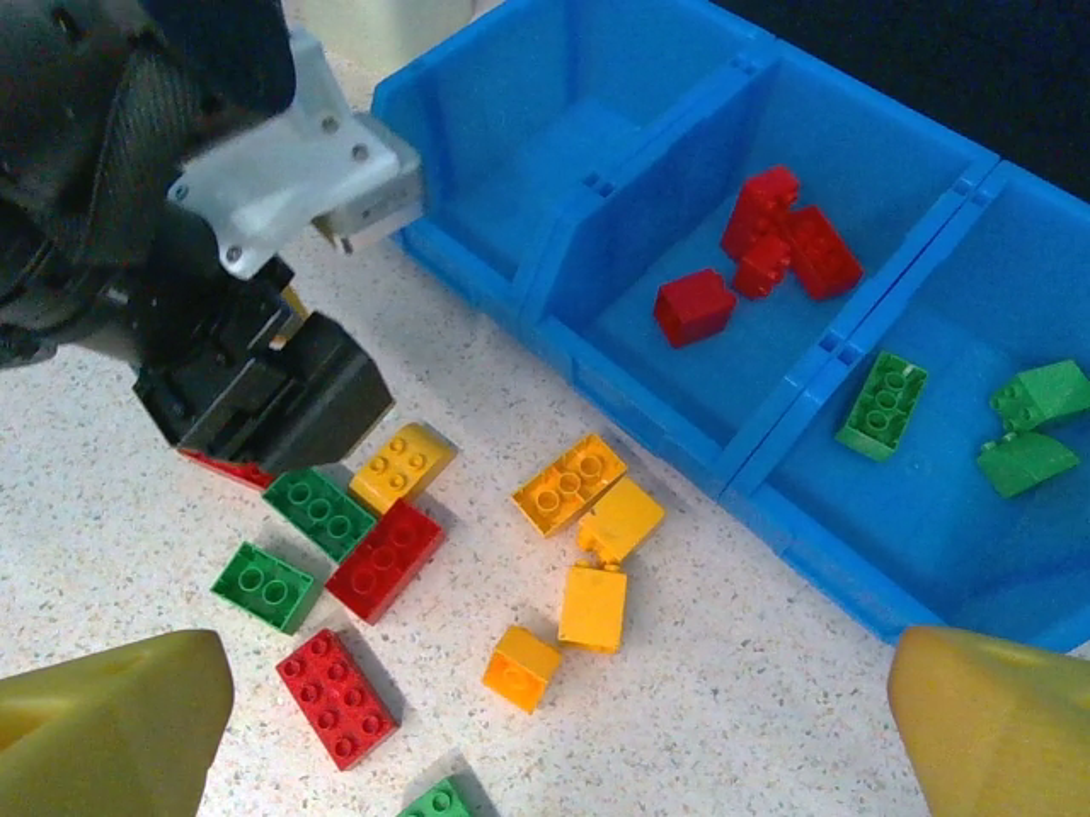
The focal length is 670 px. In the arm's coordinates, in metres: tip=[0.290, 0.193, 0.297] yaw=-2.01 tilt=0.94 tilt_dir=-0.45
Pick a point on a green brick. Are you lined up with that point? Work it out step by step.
Green brick: at (312, 502)
Spot straight below the gripper: (548, 736)
Gap right in the image ≈ -0.134 m
Gap up in the image ≈ 0.120 m
Image right, in the arm's axes = (cos(yaw), sin(yaw)) = (cos(-2.01), sin(-2.01)) = (-0.425, -0.905)
Image up, in the arm's axes = (-sin(yaw), cos(yaw)) = (0.905, -0.425)
Move = gap right × image right + gap up × image up = -0.134 × (-0.425, -0.905) + 0.120 × (0.905, -0.425) = (0.166, 0.070) m
Target = tip + move = (0.290, 0.193) + (0.166, 0.070) = (0.456, 0.263) m
Length of the move = √(0.166² + 0.070²) = 0.180 m
Lined up (within 0.02 m)? 0.180 ≥ 0.02, so no
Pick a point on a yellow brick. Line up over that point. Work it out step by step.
Yellow brick: at (523, 664)
Spot straight below the gripper: (548, 736)
Gap right in the image ≈ -0.013 m
Gap up in the image ≈ 0.032 m
Image right, in the arm's axes = (cos(yaw), sin(yaw)) = (cos(-2.01), sin(-2.01)) = (-0.425, -0.905)
Image up, in the arm's axes = (-sin(yaw), cos(yaw)) = (0.905, -0.425)
Move = gap right × image right + gap up × image up = -0.013 × (-0.425, -0.905) + 0.032 × (0.905, -0.425) = (0.034, -0.002) m
Target = tip + move = (0.290, 0.193) + (0.034, -0.002) = (0.324, 0.191) m
Length of the move = √(0.034² + (-0.002)²) = 0.034 m
Lined up before moving (within 0.02 m)? 0.034 ≥ 0.02, so no
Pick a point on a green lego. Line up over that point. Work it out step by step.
Green lego: at (876, 424)
Spot straight below the gripper: (548, 736)
Gap right in the image ≈ 0.201 m
Gap up in the image ≈ 0.170 m
Image right, in the arm's axes = (cos(yaw), sin(yaw)) = (cos(-2.01), sin(-2.01)) = (-0.425, -0.905)
Image up, in the arm's axes = (-sin(yaw), cos(yaw)) = (0.905, -0.425)
Move = gap right × image right + gap up × image up = 0.201 × (-0.425, -0.905) + 0.170 × (0.905, -0.425) = (0.068, -0.254) m
Target = tip + move = (0.290, 0.193) + (0.068, -0.254) = (0.358, -0.061) m
Length of the move = √(0.068² + (-0.254)²) = 0.263 m
Lined up before moving (within 0.02 m)? 0.263 ≥ 0.02, so no
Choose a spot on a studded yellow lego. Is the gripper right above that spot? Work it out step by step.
Studded yellow lego: at (566, 489)
Spot straight below the gripper: (548, 736)
Gap right in the image ≈ 0.011 m
Gap up in the image ≈ 0.132 m
Image right, in the arm's axes = (cos(yaw), sin(yaw)) = (cos(-2.01), sin(-2.01)) = (-0.425, -0.905)
Image up, in the arm's axes = (-sin(yaw), cos(yaw)) = (0.905, -0.425)
Move = gap right × image right + gap up × image up = 0.011 × (-0.425, -0.905) + 0.132 × (0.905, -0.425) = (0.115, -0.066) m
Target = tip + move = (0.290, 0.193) + (0.115, -0.066) = (0.405, 0.127) m
Length of the move = √(0.115² + (-0.066)²) = 0.133 m
Lined up (within 0.02 m)? 0.133 ≥ 0.02, so no
